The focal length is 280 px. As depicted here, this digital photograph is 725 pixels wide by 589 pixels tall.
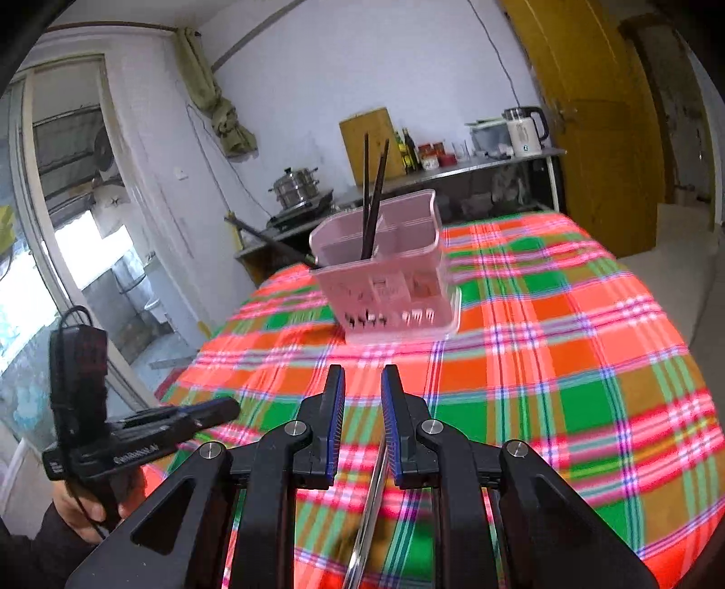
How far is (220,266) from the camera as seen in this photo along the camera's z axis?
1396 mm

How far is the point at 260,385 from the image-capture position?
1.122 feet

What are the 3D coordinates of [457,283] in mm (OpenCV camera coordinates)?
(134, -28, 368)

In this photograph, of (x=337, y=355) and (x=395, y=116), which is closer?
(x=337, y=355)

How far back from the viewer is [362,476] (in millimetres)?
196

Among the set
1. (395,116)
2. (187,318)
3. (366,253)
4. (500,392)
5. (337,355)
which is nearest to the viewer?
(500,392)

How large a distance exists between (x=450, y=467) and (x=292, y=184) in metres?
1.555

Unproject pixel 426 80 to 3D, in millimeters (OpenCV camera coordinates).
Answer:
(386, -1303, 1205)

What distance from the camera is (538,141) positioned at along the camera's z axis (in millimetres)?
929

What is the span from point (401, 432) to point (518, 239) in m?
0.438

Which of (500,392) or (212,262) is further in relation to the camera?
(212,262)

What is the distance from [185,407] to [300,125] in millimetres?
1795

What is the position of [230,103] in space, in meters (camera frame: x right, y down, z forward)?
(-0.877, -1.361, 1.372)

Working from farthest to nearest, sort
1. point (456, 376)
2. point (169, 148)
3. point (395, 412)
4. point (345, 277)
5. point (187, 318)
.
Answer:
point (187, 318)
point (169, 148)
point (345, 277)
point (456, 376)
point (395, 412)

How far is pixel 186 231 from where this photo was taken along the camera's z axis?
1.196m

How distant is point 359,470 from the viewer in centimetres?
20.2

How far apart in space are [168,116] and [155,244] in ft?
2.460

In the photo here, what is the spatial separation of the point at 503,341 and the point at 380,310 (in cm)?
13.9

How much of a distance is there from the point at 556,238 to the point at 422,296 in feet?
0.927

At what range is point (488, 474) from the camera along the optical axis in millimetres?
63

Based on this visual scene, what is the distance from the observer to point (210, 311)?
136.1 cm

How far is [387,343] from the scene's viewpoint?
0.327 m
